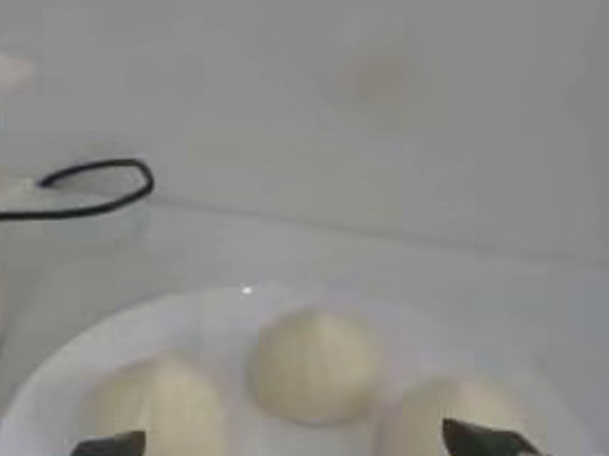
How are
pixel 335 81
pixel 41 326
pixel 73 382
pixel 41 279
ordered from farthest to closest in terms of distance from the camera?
1. pixel 335 81
2. pixel 41 279
3. pixel 41 326
4. pixel 73 382

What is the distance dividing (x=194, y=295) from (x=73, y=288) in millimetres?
111

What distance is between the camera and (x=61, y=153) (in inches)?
26.78

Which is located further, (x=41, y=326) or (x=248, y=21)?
(x=248, y=21)

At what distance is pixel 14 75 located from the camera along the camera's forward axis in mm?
388

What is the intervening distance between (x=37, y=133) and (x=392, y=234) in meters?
0.34

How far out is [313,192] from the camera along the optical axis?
0.66 metres

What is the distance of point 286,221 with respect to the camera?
67.7 centimetres

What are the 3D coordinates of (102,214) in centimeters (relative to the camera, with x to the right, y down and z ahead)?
(-18.7, -1.2, 67.7)

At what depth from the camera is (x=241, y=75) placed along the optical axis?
63.2 centimetres

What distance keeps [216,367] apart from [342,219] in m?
0.23

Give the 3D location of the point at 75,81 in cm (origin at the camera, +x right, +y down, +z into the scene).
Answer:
(-20.3, -12.9, 65.2)

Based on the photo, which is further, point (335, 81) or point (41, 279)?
point (335, 81)

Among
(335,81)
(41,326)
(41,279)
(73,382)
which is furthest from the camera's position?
(335,81)

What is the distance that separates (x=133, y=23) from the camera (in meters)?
0.63

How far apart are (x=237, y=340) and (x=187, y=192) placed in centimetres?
21.8

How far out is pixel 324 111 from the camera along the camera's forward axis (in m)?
0.64

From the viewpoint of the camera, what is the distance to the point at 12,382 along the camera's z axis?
0.45 meters

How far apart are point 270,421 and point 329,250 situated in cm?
24.7

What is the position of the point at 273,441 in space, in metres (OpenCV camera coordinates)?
(-0.019, 0.125, 0.428)

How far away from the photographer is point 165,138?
0.66 metres

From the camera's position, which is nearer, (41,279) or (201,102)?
(41,279)

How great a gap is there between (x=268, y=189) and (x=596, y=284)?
303 mm
